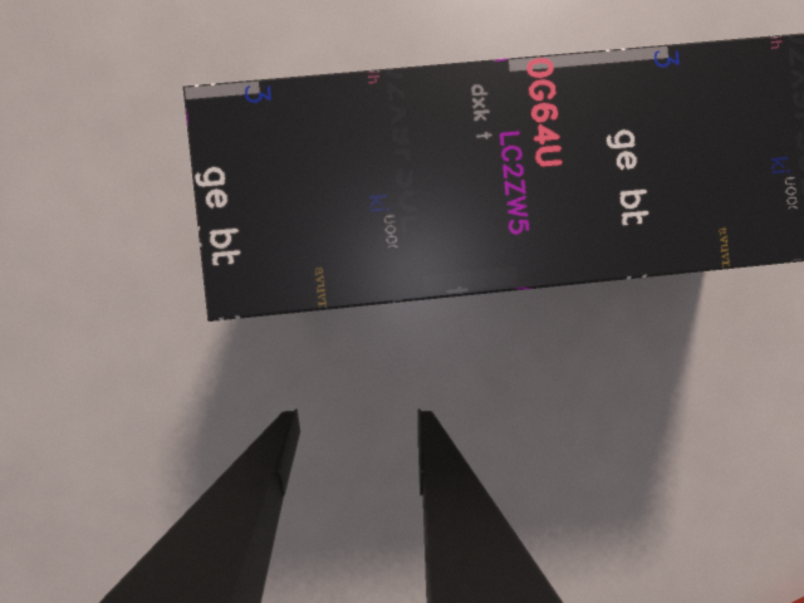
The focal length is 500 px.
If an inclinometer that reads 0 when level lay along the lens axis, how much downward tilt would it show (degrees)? Roughly 88°.
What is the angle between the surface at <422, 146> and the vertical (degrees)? Roughly 90°.
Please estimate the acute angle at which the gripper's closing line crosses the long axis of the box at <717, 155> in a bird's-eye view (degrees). Roughly 6°.
